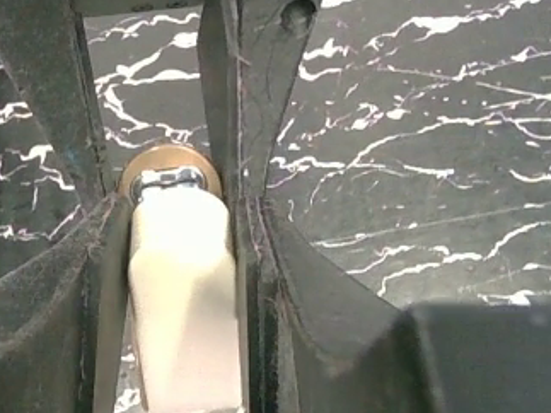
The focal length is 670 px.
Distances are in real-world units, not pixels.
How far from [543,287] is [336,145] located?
134mm

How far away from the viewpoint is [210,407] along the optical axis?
16.0 centimetres

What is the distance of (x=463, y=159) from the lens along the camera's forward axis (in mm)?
390

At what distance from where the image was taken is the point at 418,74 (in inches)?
16.15

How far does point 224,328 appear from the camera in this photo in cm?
14.3

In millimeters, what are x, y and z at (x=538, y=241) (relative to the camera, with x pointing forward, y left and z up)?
(370, -138, -18)

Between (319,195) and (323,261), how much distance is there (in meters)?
0.290

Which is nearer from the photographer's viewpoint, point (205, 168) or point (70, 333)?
point (70, 333)

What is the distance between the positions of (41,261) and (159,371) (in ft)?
0.184

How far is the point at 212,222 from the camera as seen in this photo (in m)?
0.136

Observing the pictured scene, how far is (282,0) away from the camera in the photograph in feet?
0.436

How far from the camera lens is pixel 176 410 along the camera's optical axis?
159 millimetres

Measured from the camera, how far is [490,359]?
34mm

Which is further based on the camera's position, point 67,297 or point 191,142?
point 191,142

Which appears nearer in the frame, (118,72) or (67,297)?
(67,297)

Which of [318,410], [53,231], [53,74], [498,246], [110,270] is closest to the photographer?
[318,410]

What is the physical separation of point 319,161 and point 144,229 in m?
0.274

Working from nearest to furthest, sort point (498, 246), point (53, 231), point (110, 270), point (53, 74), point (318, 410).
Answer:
point (318, 410), point (110, 270), point (53, 74), point (498, 246), point (53, 231)

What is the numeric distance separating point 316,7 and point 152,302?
69 mm

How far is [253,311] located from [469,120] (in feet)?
1.051

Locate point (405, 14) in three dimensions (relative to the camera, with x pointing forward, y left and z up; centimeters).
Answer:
(42.5, -8.3, 12.3)

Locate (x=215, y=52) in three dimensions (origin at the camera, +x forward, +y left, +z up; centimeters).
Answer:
(16.5, 1.5, 3.9)

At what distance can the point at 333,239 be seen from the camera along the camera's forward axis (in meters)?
0.385
